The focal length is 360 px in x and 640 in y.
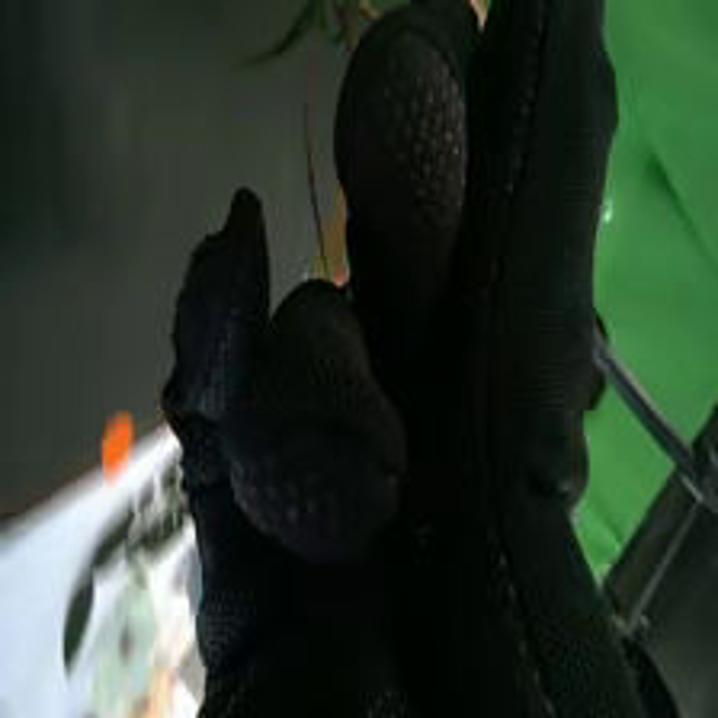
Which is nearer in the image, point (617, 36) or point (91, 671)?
point (91, 671)

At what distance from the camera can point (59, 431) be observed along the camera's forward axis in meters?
0.132

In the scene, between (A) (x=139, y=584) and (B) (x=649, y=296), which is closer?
(A) (x=139, y=584)

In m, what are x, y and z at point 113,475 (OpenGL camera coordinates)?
(-0.114, -0.031, -0.165)

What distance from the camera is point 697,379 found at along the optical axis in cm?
101.9

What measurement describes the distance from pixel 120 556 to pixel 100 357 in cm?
8.5

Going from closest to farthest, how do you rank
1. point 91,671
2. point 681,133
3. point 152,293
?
1. point 152,293
2. point 91,671
3. point 681,133

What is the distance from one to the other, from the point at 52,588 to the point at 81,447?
0.147 ft

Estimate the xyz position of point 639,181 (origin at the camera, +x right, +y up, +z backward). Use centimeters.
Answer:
(77.2, 27.5, -100.0)

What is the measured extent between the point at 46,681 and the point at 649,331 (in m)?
1.315

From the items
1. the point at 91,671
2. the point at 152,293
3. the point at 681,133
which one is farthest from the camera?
the point at 681,133

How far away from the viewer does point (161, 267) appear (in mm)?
148

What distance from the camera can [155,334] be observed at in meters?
0.159

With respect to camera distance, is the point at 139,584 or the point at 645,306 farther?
the point at 645,306

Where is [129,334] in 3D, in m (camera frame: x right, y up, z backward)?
(-0.095, 0.005, -0.146)

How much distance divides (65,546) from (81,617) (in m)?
0.042

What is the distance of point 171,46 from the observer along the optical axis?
0.118 metres

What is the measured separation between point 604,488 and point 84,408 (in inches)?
55.76

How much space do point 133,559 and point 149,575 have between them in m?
0.026

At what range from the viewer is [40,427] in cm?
12.5

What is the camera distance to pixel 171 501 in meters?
0.217

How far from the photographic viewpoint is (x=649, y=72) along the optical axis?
943 millimetres

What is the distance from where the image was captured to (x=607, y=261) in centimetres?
104.6
